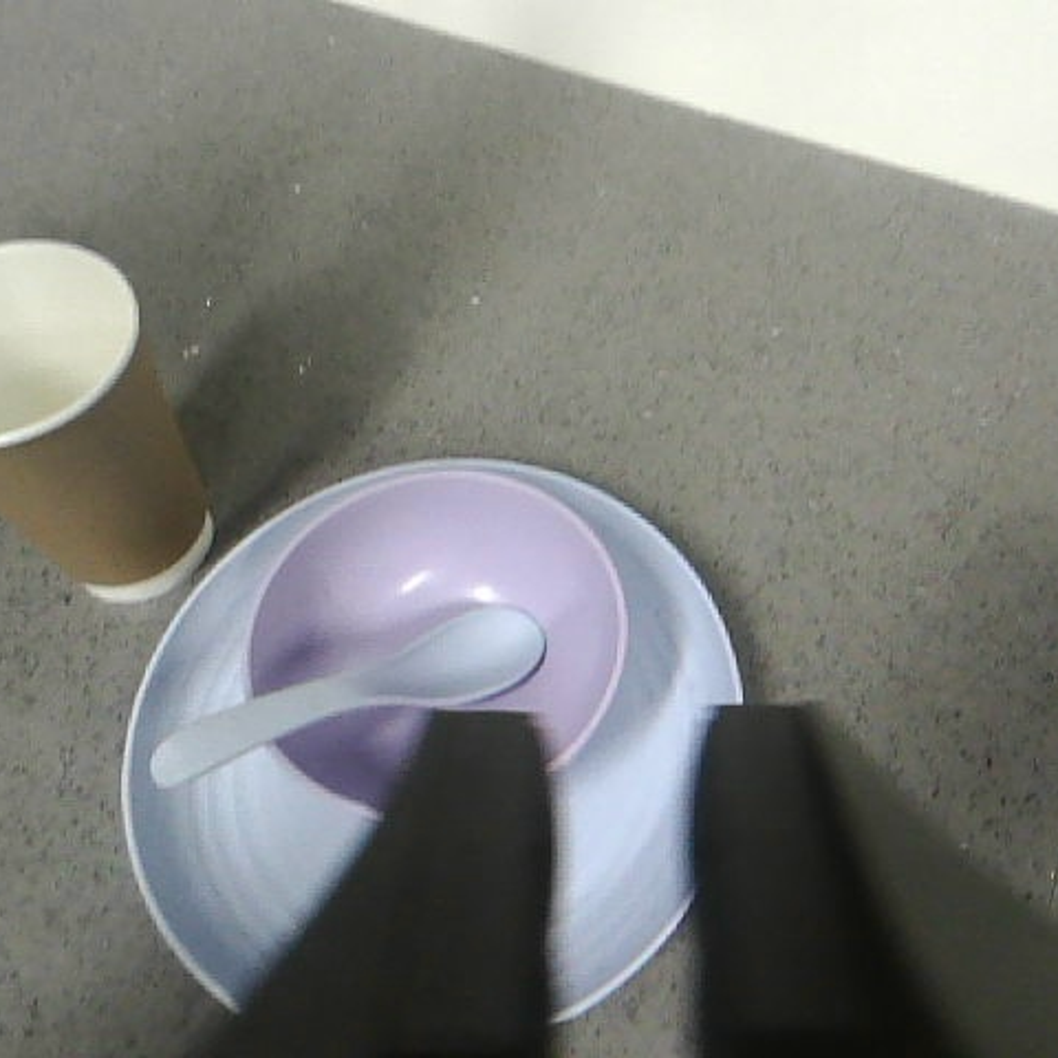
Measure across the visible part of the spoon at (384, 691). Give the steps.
Physical span ~ 14.8 cm
Endpoints: (157, 782), (540, 629)
Apparent span = sqrt((540 - 157)**2 + (782 - 629)**2) = 412 px
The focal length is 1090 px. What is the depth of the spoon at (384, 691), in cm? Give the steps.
Distance from the camera = focal length * physical span / apparent span = 1090 * 14.8 / 412 = 39.2 cm
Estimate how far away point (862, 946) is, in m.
0.075
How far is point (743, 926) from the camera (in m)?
0.081
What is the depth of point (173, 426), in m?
0.413
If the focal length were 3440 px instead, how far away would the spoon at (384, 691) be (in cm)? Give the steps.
Distance from the camera = focal length * physical span / apparent span = 3440 * 14.8 / 412 = 123.6 cm
